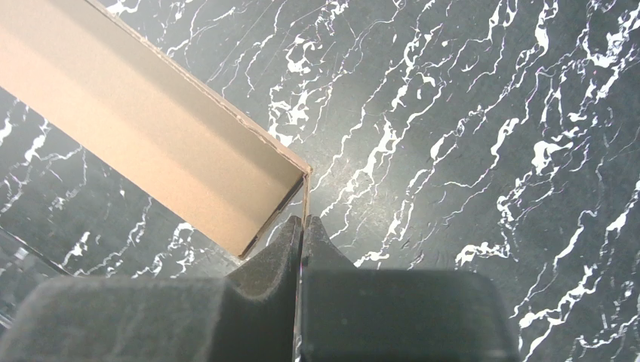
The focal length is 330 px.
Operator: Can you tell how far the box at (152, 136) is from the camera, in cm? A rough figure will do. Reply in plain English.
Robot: 17 cm.
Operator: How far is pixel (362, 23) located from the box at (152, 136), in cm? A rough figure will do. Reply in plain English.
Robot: That's roughly 28 cm.
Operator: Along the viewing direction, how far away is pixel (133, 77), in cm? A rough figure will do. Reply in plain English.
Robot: It's 17 cm away.
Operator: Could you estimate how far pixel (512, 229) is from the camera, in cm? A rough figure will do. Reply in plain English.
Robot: Pixel (512, 229) sits about 38 cm away.
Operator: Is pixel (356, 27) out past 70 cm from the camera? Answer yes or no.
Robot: no
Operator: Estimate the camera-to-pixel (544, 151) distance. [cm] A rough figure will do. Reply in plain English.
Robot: That's 38 cm.
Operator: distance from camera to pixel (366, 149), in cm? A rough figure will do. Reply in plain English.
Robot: It's 36 cm away.
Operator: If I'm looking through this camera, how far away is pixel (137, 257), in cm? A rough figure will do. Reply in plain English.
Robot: It's roughly 34 cm from the lens.
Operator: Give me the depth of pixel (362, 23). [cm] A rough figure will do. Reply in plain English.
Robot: I'd estimate 37 cm.
